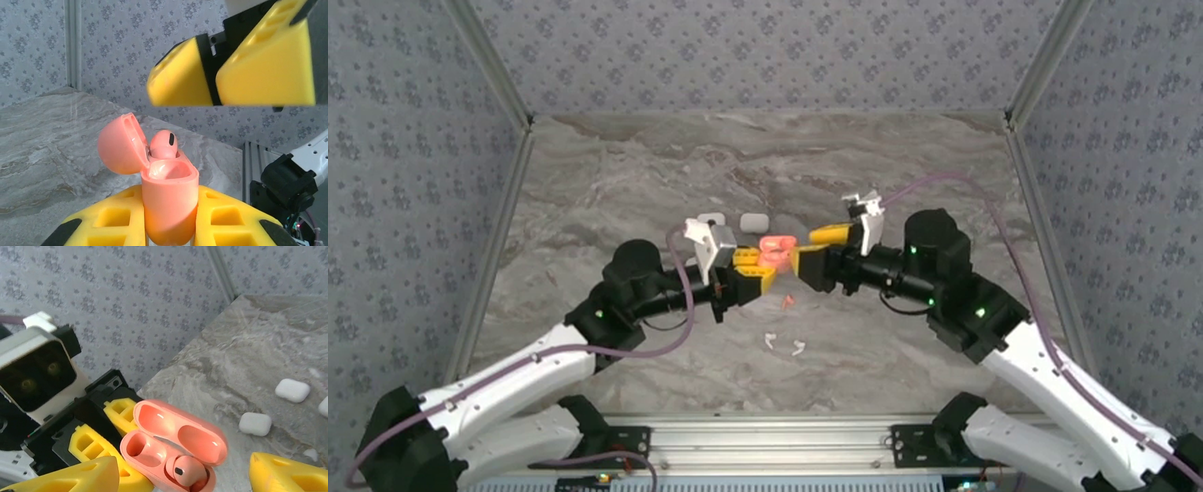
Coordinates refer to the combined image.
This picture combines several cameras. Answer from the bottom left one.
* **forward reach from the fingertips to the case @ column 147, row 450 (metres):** 0.035
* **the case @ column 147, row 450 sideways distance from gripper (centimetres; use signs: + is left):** +2.1
